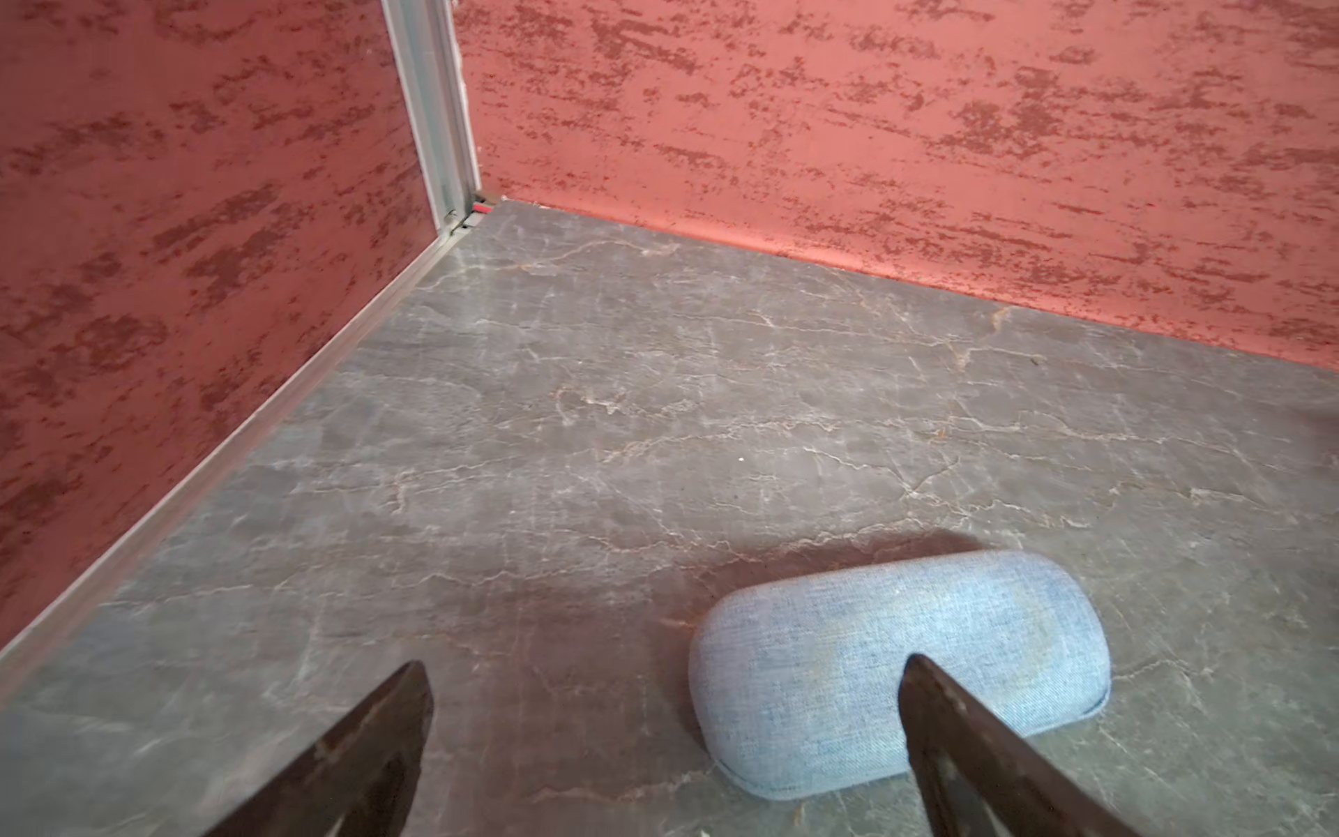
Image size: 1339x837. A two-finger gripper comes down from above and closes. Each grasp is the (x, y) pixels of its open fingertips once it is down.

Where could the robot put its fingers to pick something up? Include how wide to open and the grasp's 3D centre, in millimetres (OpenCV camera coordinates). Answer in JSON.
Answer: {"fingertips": [[826, 553], [935, 752]], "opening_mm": 74, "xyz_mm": [84, 84, 188]}

